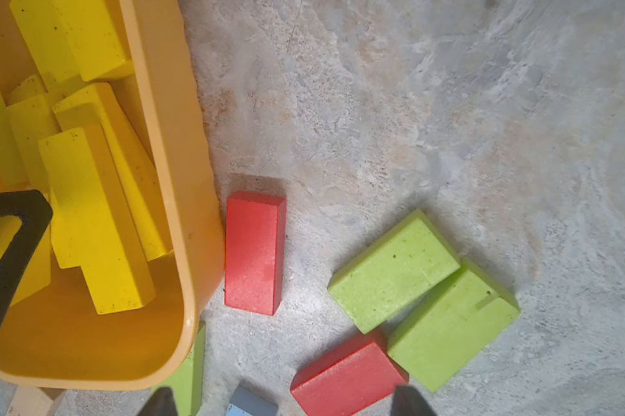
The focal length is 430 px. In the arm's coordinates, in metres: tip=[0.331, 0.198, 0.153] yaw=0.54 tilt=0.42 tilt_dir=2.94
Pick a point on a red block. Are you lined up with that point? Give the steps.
Red block: pixel (255, 245)
Spot straight below the gripper: (371, 209)
Error right in the picture ≈ -0.058 m
Error up in the picture ≈ -0.020 m
Picture right, in the arm's axes = (cos(yaw), sin(yaw)) = (cos(0.54), sin(0.54)) = (0.858, 0.514)
Picture up, in the arm's axes = (-sin(yaw), cos(yaw)) = (-0.514, 0.858)
Move = error right * picture right + error up * picture up = -0.058 * (0.858, 0.514) + (-0.020) * (-0.514, 0.858) = (-0.039, -0.047) m
Goal = tip + move = (0.331, 0.198) + (-0.039, -0.047) = (0.292, 0.151) m
Distance to move = sqrt((-0.039)^2 + (-0.047)^2) = 0.061 m
Lined up (within 0.02 m)? 0.061 >= 0.02, so no
